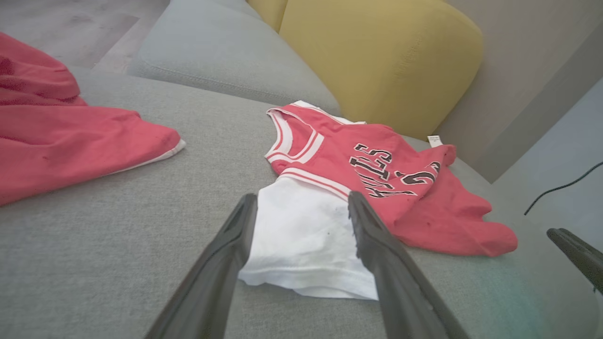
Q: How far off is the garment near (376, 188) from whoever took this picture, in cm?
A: 28.9 cm.
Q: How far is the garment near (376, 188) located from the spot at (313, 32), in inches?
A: 38.1 in.
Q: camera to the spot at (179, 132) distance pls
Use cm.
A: 25.2 cm.
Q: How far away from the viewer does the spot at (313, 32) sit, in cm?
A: 99.8 cm.
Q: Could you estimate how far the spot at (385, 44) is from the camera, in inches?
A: 24.5 in.
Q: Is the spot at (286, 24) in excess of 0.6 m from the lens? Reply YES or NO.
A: YES.
